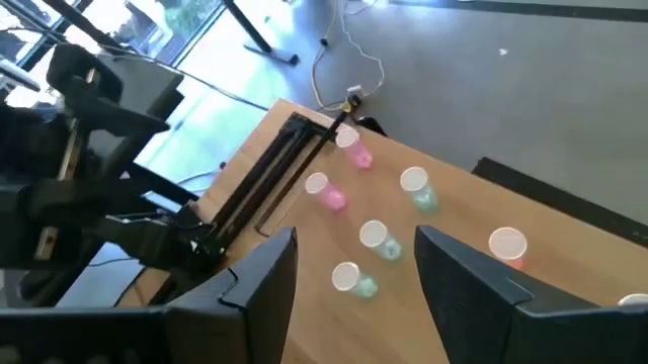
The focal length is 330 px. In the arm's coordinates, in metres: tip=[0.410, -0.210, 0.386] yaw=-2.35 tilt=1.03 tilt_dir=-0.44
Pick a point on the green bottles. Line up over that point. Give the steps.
Green bottles: pixel (377, 241)
Going straight down, the gripper lands at: (478, 337)
Offset right in the image ≈ -0.062 m
Offset up in the image ≈ 0.078 m
Image right, in the arm's axes = (cos(yaw), sin(yaw)) = (cos(-2.35), sin(-2.35)) = (-0.703, -0.711)
Image up, in the arm's axes = (-sin(yaw), cos(yaw)) = (0.711, -0.703)
Move = offset right × image right + offset up × image up = -0.062 × (-0.703, -0.711) + 0.078 × (0.711, -0.703) = (0.099, -0.011) m
New position = tip + move = (0.410, -0.210) + (0.099, -0.011) = (0.509, -0.221) m
Length of the move = √(0.099² + (-0.011)²) = 0.100 m
Lined up already (within 0.02 m)? 0.100 ≥ 0.02, so no
